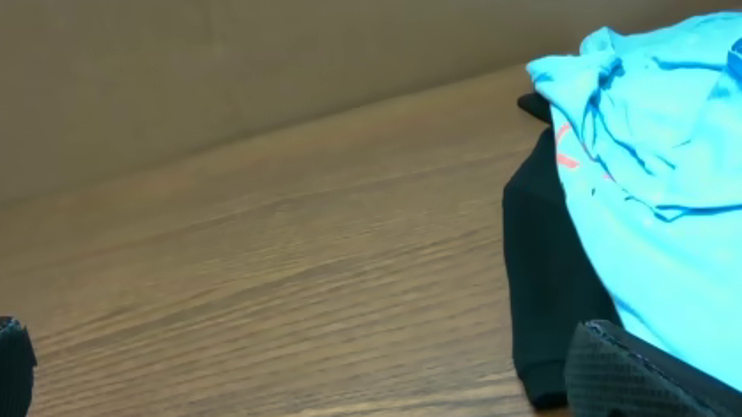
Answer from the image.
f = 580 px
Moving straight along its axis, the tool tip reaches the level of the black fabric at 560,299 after 6.9 inches.
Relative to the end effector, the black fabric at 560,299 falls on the right.
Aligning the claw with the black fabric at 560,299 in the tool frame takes 5.6 inches right and 5.4 inches down.
